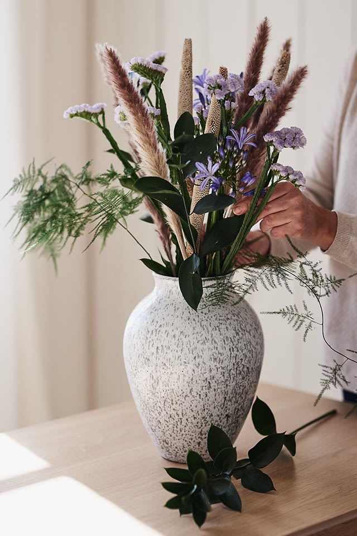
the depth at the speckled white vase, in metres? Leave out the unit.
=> 1.38
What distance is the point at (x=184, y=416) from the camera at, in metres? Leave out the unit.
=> 1.42
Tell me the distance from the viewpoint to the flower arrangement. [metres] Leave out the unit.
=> 1.31
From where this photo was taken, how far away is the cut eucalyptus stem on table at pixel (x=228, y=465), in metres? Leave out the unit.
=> 1.35
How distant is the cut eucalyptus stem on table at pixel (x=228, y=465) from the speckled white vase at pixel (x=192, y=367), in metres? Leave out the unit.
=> 0.15
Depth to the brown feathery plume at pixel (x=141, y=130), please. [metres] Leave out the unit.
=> 1.31
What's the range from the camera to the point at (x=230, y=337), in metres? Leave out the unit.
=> 1.40
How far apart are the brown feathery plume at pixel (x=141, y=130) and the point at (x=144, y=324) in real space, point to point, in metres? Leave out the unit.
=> 0.30
